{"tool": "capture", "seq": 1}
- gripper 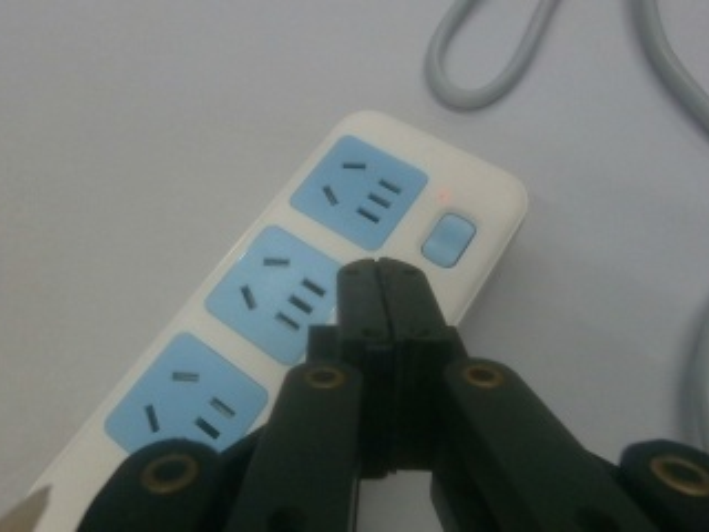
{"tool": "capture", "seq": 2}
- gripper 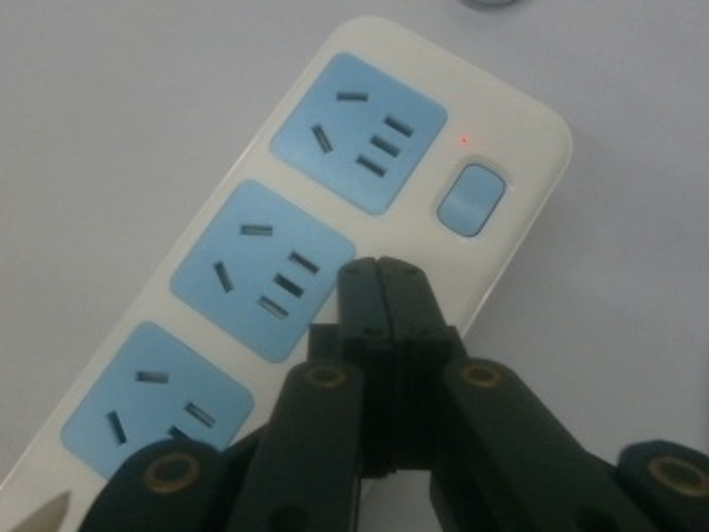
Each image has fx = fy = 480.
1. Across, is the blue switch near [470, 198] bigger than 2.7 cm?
No
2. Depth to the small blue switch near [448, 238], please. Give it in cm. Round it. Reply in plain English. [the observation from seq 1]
Looks like 15 cm.
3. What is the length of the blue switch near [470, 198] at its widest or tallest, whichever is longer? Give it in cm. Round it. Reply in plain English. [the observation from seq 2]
2 cm, roughly.
